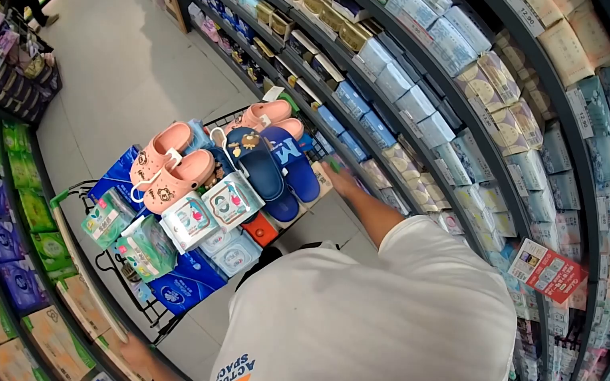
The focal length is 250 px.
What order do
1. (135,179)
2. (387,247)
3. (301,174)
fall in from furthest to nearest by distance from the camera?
1. (301,174)
2. (135,179)
3. (387,247)

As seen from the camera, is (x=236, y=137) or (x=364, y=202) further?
(x=236, y=137)

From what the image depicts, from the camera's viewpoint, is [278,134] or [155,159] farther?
[278,134]

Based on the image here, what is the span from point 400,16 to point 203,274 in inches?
31.78

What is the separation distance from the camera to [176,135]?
55.0 centimetres

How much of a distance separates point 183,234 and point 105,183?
0.312m

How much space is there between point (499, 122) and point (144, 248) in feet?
2.818

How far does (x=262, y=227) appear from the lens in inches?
26.77

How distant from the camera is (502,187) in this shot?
511 millimetres

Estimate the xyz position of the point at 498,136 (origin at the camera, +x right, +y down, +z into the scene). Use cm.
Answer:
(46.1, -12.7, 43.8)

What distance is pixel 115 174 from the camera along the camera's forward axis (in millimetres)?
511

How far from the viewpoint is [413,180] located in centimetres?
89.8

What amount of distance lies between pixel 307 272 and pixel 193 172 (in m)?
0.353

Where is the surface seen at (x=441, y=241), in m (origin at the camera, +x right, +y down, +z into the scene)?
(0.196, 0.072, 0.307)

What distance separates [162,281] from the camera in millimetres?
553

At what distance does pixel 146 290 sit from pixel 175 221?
228 millimetres

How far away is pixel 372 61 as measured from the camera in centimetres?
63.8

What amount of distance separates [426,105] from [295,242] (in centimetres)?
143.6

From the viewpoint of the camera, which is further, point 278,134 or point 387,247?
point 278,134

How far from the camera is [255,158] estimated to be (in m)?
0.603

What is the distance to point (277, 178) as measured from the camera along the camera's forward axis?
587 millimetres

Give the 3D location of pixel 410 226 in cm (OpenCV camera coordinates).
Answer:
(17.8, 6.0, 38.2)

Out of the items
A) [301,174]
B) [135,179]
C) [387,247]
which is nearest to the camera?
[387,247]
